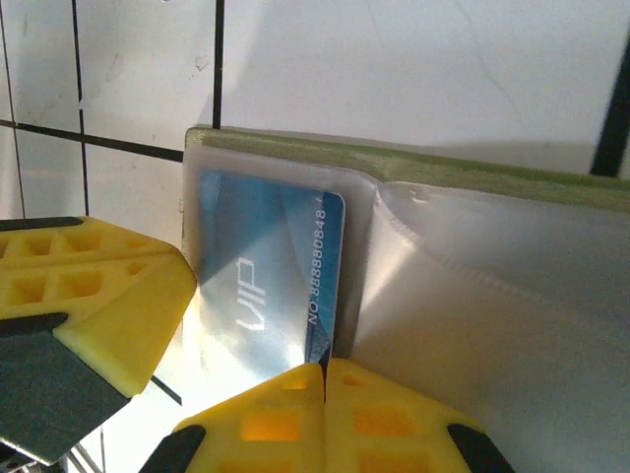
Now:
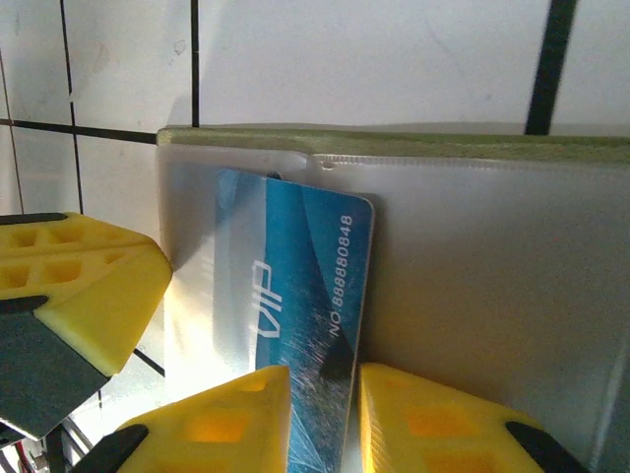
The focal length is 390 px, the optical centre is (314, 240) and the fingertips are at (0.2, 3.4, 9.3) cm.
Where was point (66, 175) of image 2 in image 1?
[72, 183]
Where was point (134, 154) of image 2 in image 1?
[147, 167]
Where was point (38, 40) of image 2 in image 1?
[48, 44]
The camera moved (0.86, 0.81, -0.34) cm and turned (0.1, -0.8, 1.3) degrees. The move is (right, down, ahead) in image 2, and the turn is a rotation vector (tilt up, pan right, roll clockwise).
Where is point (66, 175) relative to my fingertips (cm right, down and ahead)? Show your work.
In image 1: (72, 183)
Lens distortion: small
With the camera's turn undone = (72, 183) rotated by (-0.1, 0.8, -1.3) degrees = (78, 190)
Disparity in y = 190 - 175 = 15 px
Pixels from centre = 190 - 240 = -50 px
Depth = (focal length * move down - pixels from centre * move ahead) / disparity = (390 * 0.81 - (-50) * (-0.34)) / 15 = (315.9 - 17) / 15 = 298.9 / 15 = 19.9 cm
Right of the camera = (x - centre x) * depth / focal length = (66 - 314) * 19.9 / 390 = -12.7 cm
Down from the camera = (y - centre y) * depth / focal length = (175 - 240) * 19.9 / 390 = -3.3 cm
From the fingertips = (right, down, depth) - fingertips = (-12.7, -3.3, 19.9) - (0.2, 3.4, 9.3) = (-12.9, -6.7, 10.6) cm
Would closing now pinch that exact spot? no
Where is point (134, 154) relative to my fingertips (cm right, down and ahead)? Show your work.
In image 1: (147, 167)
Lens distortion: small
With the camera's turn undone = (147, 167) rotated by (-0.1, 0.8, -1.3) degrees = (152, 172)
Disparity in x = 152 - 134 = 18 px
Pixels from centre = 152 - 314 = -162 px
Depth = (focal length * move right - pixels from centre * move ahead) / disparity = (390 * 0.86 - (-162) * (-0.34)) / 18 = (335.4 - 55.08) / 18 = 280.32 / 18 = 15.6 cm
Right of the camera = (x - centre x) * depth / focal length = (134 - 314) * 15.6 / 390 = -7.2 cm
Down from the camera = (y - centre y) * depth / focal length = (154 - 240) * 15.6 / 390 = -3.4 cm
From the fingertips = (right, down, depth) - fingertips = (-7.2, -3.4, 15.6) - (0.2, 3.4, 9.3) = (-7.4, -6.8, 6.3) cm
Would closing now pinch that exact spot? no
